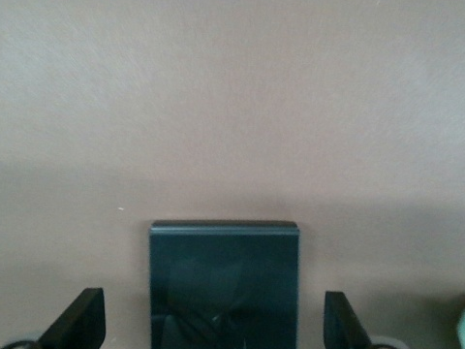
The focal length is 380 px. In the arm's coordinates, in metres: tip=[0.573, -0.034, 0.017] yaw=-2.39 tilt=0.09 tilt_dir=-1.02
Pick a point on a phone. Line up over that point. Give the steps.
Phone: pixel (223, 305)
Going straight down, the gripper lands at: (219, 283)
Offset right in the picture ≈ 0.002 m
Offset up in the picture ≈ -0.011 m
Picture right, in the arm's axes = (cos(yaw), sin(yaw)) = (cos(-2.39), sin(-2.39)) = (-0.731, -0.683)
Picture up, in the arm's axes = (-sin(yaw), cos(yaw)) = (0.683, -0.731)
Move = offset right × picture right + offset up × picture up = 0.002 × (-0.731, -0.683) + (-0.011) × (0.683, -0.731) = (-0.009, 0.007) m
Target = tip + move = (0.573, -0.034) + (-0.009, 0.007) = (0.564, -0.027) m
Length of the move = √((-0.009)² + 0.007²) = 0.011 m
Lined up before moving (within 0.02 m)? 0.011 < 0.02, so yes
